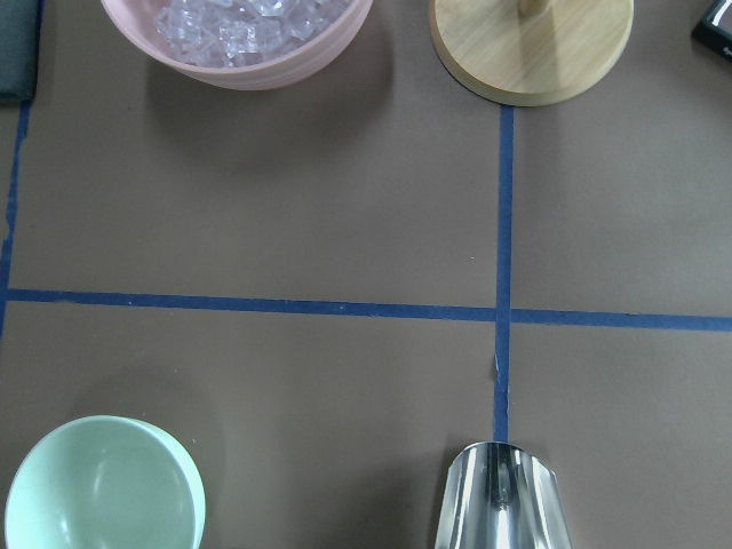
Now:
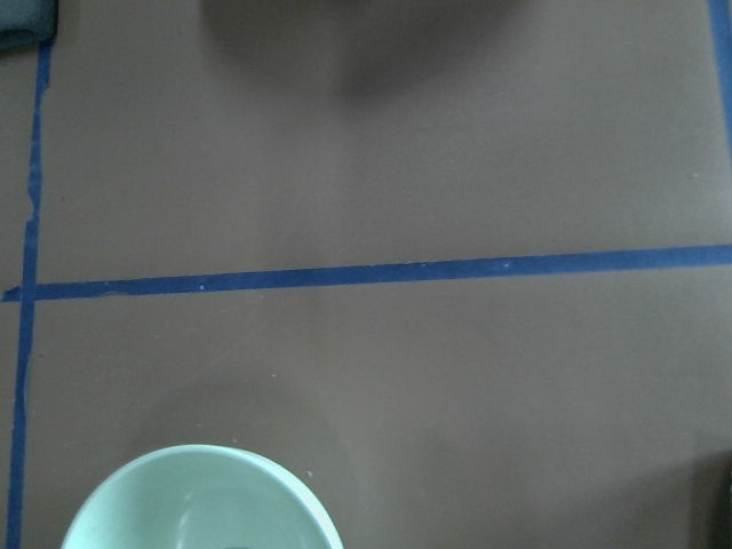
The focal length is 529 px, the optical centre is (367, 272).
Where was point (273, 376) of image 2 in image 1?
[175, 371]
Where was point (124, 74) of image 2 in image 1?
[84, 135]
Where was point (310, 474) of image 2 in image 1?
[194, 441]
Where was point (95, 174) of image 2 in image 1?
[57, 209]
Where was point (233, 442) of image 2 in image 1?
[143, 415]
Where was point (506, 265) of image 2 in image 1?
[341, 307]
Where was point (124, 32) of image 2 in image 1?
[86, 101]
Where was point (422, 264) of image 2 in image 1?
[285, 301]
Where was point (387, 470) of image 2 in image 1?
[246, 442]
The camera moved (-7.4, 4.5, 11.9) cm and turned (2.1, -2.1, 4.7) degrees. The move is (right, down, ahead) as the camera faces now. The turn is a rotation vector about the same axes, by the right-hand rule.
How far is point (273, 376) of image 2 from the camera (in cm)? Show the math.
Same point in image 1: (175, 371)
Lens distortion: small
With the camera's turn undone = (175, 371) rotated by (-2.1, 2.1, -4.7) degrees = (205, 404)
Disparity in x = 205 - 273 = -68 px
Pixels from centre = 205 - 367 = -162 px
Depth = (focal length * move right - pixels from centre * move ahead) / disparity = (529 * (-7.4) - (-162) * 11.9) / (-68) = (-3914.6 - (-1927.8)) / (-68) = -1986.8 / (-68) = 29.2 cm
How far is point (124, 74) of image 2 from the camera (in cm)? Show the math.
Same point in image 1: (84, 135)
Lens distortion: small
With the camera's turn undone = (84, 135) rotated by (-2.1, 2.1, -4.7) degrees = (101, 180)
Disparity in y = 180 - 74 = 106 px
Pixels from centre = 180 - 272 = -92 px
Depth = (focal length * move down - pixels from centre * move ahead) / disparity = (529 * 4.5 - (-92) * 11.9) / 106 = (2380.5 - (-1094.8)) / 106 = 3475.3 / 106 = 32.8 cm
